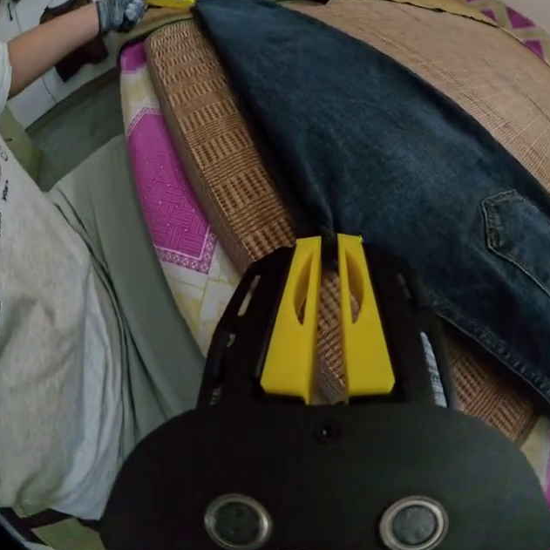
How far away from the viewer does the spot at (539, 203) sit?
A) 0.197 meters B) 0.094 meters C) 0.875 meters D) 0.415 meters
A)

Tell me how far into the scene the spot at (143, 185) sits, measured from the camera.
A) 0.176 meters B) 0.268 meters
B)

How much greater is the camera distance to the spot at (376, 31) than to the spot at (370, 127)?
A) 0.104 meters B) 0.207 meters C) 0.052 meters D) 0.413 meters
A)

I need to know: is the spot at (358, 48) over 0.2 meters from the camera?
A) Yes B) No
A)

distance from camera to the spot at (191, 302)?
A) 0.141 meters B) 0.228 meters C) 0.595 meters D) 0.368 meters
B)

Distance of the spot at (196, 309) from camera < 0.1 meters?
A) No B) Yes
A)

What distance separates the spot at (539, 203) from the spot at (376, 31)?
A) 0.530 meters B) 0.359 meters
A)

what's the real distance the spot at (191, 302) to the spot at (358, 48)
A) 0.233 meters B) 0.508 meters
B)

